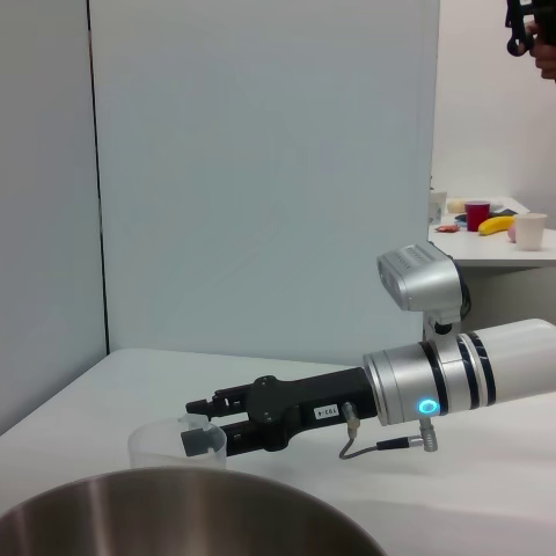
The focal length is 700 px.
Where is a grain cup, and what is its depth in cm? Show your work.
Pixel: (168, 446)
Endpoints: (129, 440), (226, 441)
Size in the image = sqrt((226 - 129)^2 + (441 - 440)^2) = 97 px
Actual size: about 7.1 cm
Depth = focal length * actual size / size in the image = 700 * 7.1 / 97 = 51.2 cm
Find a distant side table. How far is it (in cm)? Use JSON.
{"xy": [491, 238], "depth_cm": 188.2}
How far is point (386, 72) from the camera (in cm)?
76.7
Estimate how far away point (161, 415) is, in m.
0.737
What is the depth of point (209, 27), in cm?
80.7
